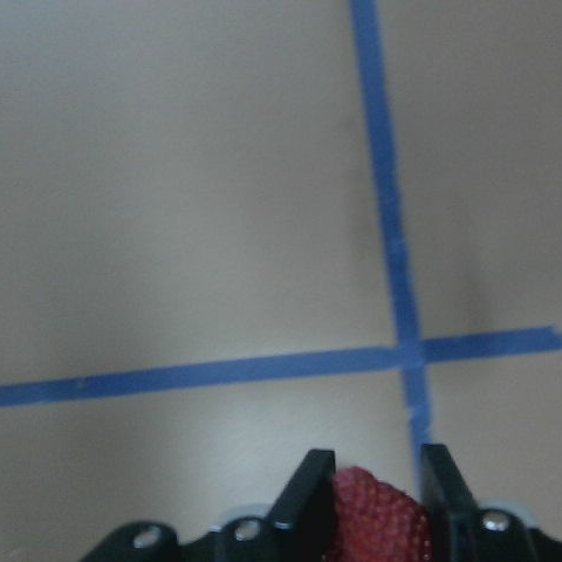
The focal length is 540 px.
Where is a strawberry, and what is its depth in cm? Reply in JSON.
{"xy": [371, 521], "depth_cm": 12.7}
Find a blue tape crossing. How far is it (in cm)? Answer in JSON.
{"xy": [410, 349], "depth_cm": 20.8}
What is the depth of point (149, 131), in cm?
21.2
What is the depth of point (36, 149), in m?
0.219
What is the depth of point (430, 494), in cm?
14.5
